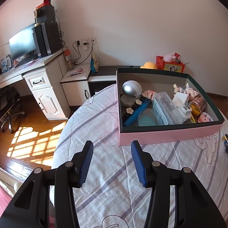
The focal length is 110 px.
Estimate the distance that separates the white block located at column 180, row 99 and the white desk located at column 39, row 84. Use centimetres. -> 107.2 cm
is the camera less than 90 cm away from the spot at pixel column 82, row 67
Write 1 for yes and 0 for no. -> 0
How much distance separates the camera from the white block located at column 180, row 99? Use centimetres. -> 24.2 cm
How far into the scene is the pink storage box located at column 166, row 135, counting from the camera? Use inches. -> 7.3 in
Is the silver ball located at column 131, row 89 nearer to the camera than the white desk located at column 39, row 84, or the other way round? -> the silver ball
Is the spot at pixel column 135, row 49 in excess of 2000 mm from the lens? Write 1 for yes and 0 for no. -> 0
